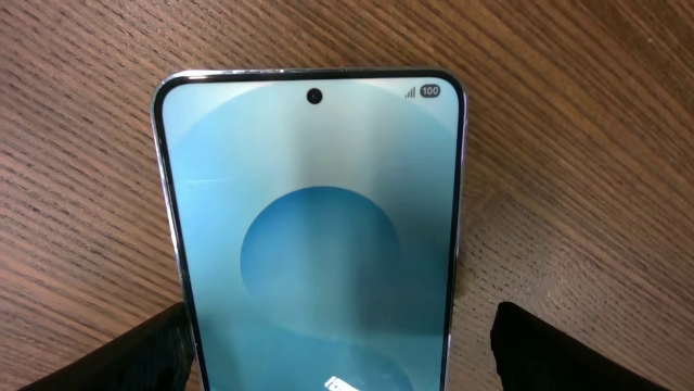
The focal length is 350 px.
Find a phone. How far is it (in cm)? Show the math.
Position in the image: (311, 155)
Edge pixels: (171, 229), (458, 229)
Span in the image = 458 - 171 = 287 px
True span ≈ 7.5 cm
Distance = focal length · true span / span in the image = 350 · 7.5 / 287 = 9.1 cm
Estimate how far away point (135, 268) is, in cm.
9.3
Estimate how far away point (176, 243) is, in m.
0.09
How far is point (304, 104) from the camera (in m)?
0.08
